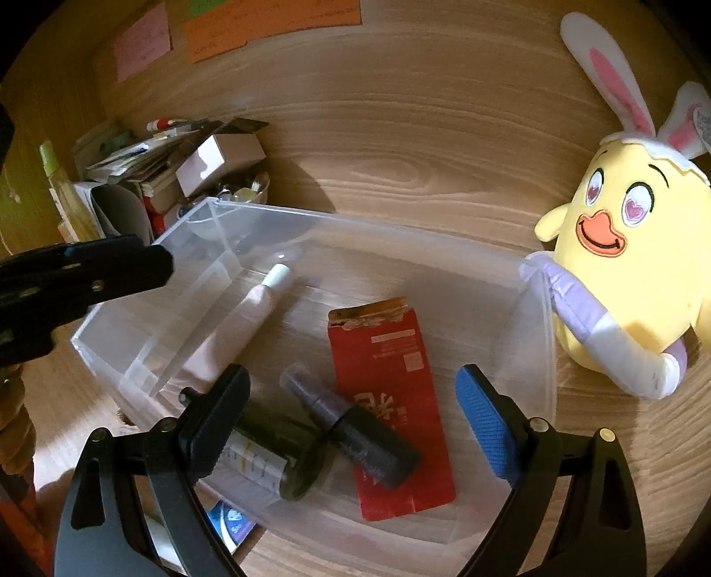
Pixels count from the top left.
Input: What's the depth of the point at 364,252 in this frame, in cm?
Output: The point at 364,252 has a depth from the camera of 17.8 centimeters.
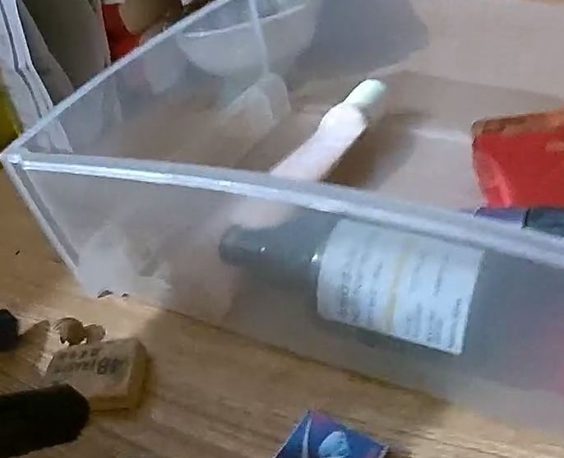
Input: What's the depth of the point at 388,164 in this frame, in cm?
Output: The point at 388,164 has a depth from the camera of 23.6 centimeters.
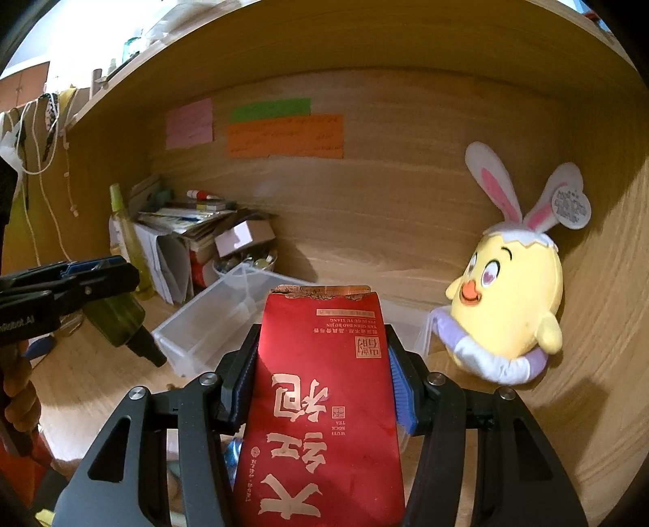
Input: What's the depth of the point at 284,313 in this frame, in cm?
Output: The point at 284,313 has a depth from the camera of 10.8 centimeters.
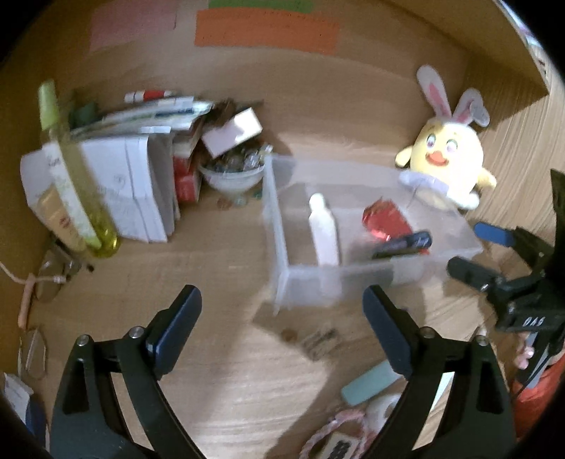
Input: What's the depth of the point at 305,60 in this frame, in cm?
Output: The point at 305,60 has a depth from the camera of 25.0 centimeters.
